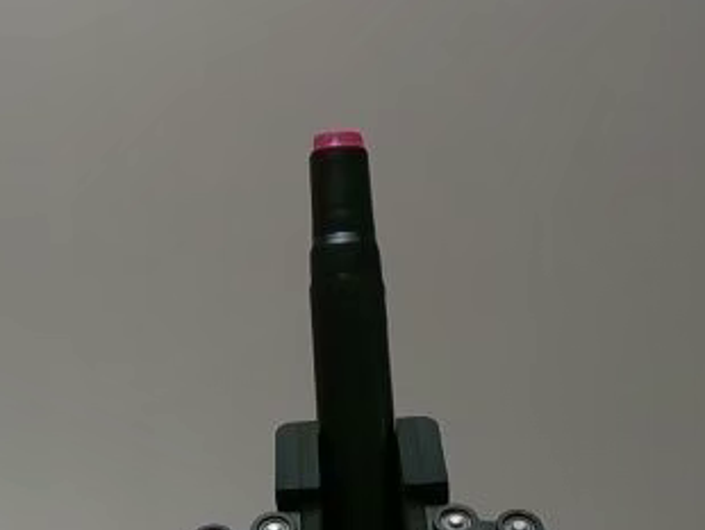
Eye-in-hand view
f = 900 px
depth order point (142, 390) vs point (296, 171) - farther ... point (142, 390)
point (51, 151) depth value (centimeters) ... 53
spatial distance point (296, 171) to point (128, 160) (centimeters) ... 11
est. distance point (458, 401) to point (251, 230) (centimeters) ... 15
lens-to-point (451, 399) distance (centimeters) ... 48
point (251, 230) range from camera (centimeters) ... 50
